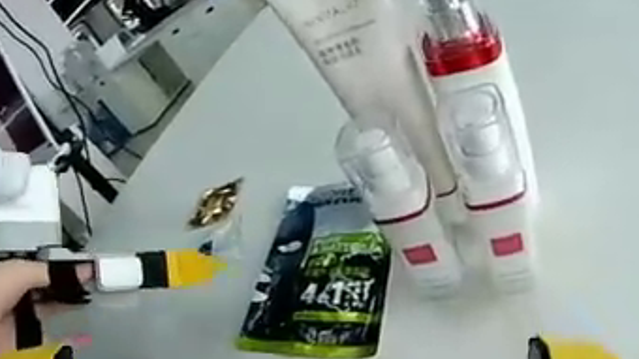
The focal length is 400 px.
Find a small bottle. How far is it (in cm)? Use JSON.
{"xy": [374, 155], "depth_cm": 15.8}
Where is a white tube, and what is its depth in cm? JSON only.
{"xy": [333, 4], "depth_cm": 17.5}
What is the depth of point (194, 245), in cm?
40.9
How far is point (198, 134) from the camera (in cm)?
65.3
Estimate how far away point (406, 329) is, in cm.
21.5
